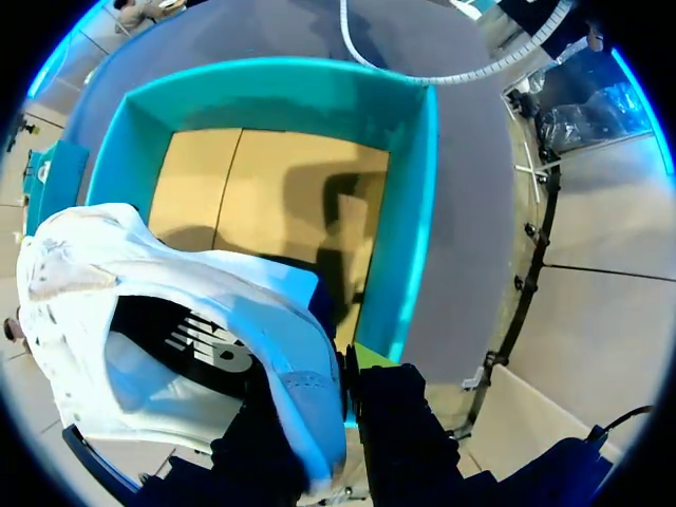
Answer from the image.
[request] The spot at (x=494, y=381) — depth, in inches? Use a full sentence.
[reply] The camera is separated from the spot at (x=494, y=381) by 37.5 inches.
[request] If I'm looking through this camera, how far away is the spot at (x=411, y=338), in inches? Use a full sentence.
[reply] The z-distance from the camera to the spot at (x=411, y=338) is 11.5 inches.
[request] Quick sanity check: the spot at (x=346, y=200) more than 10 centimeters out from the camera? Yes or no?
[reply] Yes
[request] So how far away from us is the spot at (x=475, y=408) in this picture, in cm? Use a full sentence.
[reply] The estimated depth of the spot at (x=475, y=408) from the camera is 112.2 centimeters.
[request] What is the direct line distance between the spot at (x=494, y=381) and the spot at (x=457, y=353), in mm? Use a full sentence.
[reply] A string stretched from the spot at (x=494, y=381) to the spot at (x=457, y=353) would measure 1182 millimeters.
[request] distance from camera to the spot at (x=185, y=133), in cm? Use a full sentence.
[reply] In this image, the depth of the spot at (x=185, y=133) is roughly 26.4 centimeters.
